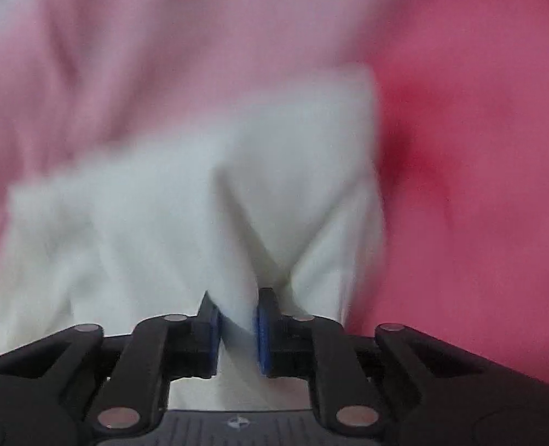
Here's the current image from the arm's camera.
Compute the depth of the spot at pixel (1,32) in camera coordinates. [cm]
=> 24.2 centimeters
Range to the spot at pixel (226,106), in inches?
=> 9.3 inches
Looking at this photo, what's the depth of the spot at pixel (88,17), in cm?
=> 24.1 centimeters
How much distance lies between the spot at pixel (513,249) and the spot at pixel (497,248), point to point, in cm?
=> 0.8 centimeters
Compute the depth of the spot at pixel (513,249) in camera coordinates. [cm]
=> 15.8 centimeters
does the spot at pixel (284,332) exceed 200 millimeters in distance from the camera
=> no
